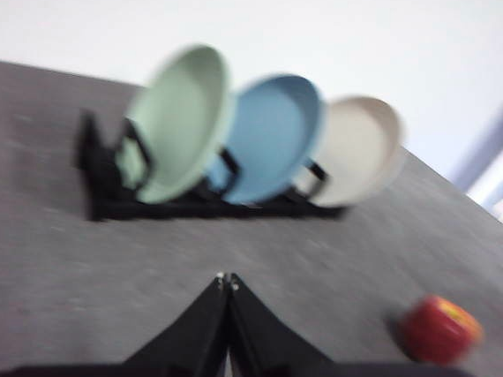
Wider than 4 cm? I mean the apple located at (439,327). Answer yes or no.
Yes
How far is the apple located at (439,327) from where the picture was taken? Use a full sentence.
From where the picture was taken, the apple located at (439,327) is about 417 mm away.
